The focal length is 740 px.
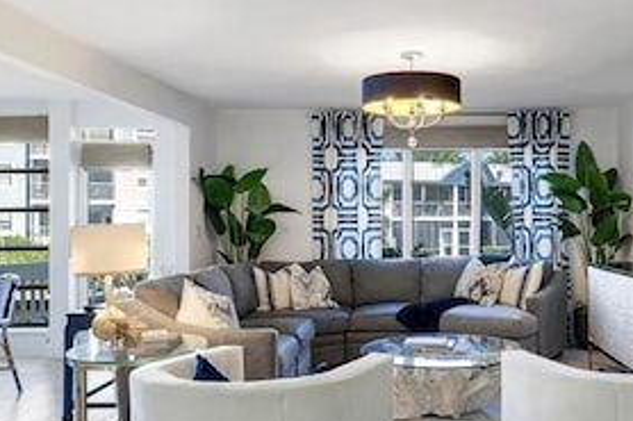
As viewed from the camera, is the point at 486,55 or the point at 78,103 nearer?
the point at 486,55

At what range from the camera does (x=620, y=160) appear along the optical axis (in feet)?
21.8

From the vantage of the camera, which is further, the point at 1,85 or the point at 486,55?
the point at 1,85

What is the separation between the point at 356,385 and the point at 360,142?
4.88 metres

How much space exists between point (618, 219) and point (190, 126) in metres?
3.83

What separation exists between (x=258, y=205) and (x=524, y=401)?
4727 mm

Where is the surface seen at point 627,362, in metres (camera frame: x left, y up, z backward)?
(-2.09, -1.03, -4.72)

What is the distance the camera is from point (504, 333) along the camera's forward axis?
5.55 metres

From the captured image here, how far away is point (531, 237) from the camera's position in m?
6.83

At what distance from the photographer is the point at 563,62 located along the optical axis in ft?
15.9

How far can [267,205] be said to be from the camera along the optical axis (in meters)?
7.07

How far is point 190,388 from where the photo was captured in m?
2.24

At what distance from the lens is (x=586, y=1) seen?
3.53 m

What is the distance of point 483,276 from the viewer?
628 cm

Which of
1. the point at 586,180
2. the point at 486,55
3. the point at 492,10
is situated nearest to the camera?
the point at 492,10

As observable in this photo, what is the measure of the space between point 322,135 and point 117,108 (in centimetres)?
184

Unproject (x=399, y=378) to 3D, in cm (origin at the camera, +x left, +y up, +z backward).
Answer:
(-54, -108, -466)

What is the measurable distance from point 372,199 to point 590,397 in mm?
5055

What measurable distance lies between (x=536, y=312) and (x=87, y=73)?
3677 mm

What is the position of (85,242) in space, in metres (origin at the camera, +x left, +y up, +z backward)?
(1.10, -0.16, -3.77)

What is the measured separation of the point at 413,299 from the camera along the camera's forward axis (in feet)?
21.6

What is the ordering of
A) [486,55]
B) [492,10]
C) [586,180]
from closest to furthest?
[492,10]
[486,55]
[586,180]

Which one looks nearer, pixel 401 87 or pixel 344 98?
pixel 401 87
